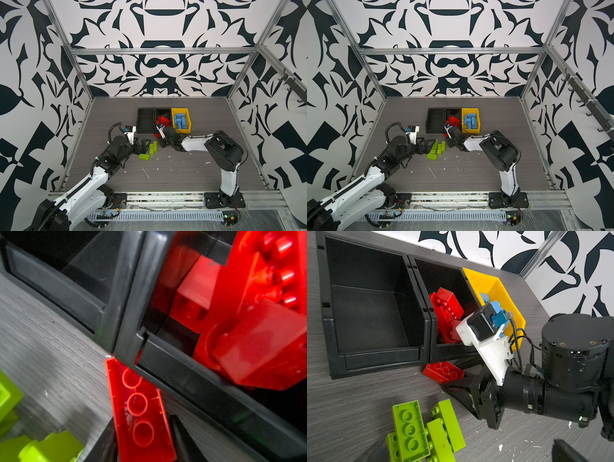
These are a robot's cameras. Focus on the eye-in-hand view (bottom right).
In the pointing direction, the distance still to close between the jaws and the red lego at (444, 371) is 18.6 cm.
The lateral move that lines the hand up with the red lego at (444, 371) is 3.8 cm to the left.
